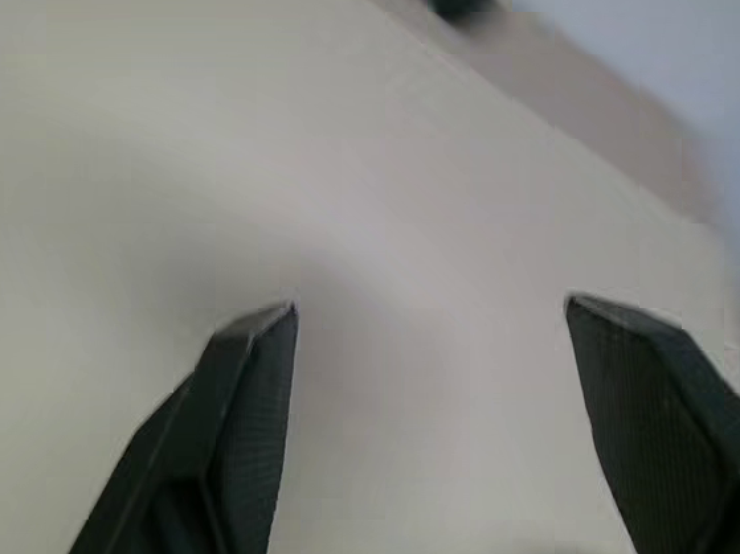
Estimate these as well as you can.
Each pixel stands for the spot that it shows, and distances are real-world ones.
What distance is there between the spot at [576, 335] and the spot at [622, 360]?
~2.0 centimetres.
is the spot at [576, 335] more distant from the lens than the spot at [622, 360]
Yes.
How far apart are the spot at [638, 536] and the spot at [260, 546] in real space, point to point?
~5.4 centimetres.
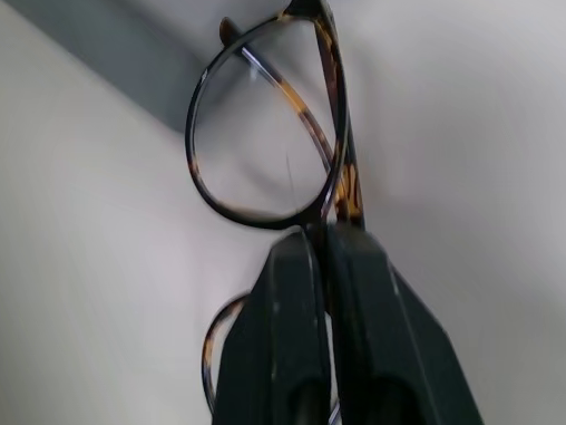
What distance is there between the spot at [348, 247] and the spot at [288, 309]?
~1.8 centimetres.
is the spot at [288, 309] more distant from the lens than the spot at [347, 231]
No.
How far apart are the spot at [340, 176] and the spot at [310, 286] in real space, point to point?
~4.2 centimetres.
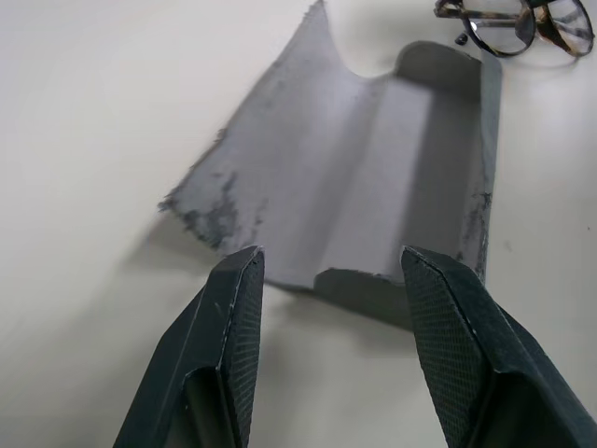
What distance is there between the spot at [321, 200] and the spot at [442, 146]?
~7.6 centimetres.
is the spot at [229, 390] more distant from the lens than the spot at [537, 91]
No.
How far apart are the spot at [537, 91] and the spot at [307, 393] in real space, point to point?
~23.0 centimetres.
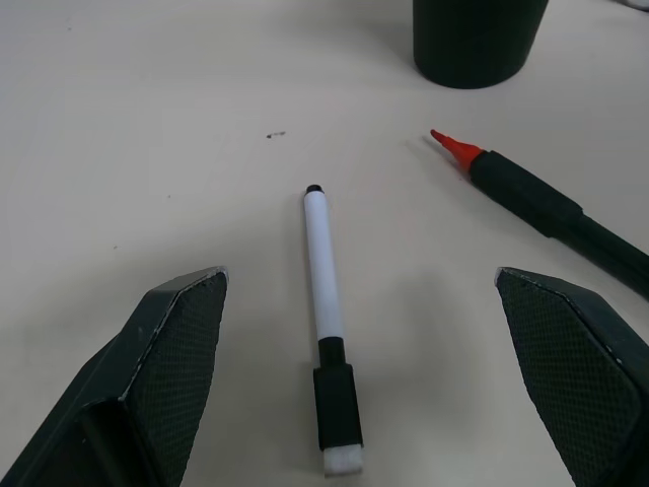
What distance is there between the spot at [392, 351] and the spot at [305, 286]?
~4.0 centimetres.
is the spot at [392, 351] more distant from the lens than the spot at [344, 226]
No.
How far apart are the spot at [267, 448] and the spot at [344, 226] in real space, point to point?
~8.6 centimetres.
